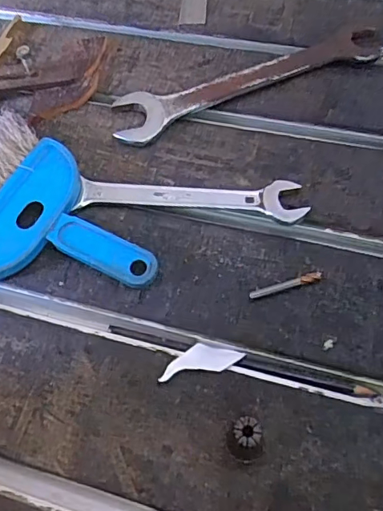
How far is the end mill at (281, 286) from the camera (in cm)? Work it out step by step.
Edge pixels: (248, 296), (322, 275)
Actual size parallel to the image plane: about 5.0 cm
Apparent size = sqrt((322 - 248)^2 + (296 - 275)^2) = 77 px
Focal length: about 500 px
Distance from the camera = focal length * actual size / apparent size = 500 * 5.0 / 77 = 32.5 cm
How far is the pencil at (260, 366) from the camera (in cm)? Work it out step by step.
Edge pixels: (109, 330), (378, 393)
Actual size parallel to the image plane: about 17.5 cm
Apparent size = sqrt((378 - 109)^2 + (393 - 330)^2) = 276 px
Distance from the camera = focal length * actual size / apparent size = 500 * 17.5 / 276 = 31.7 cm
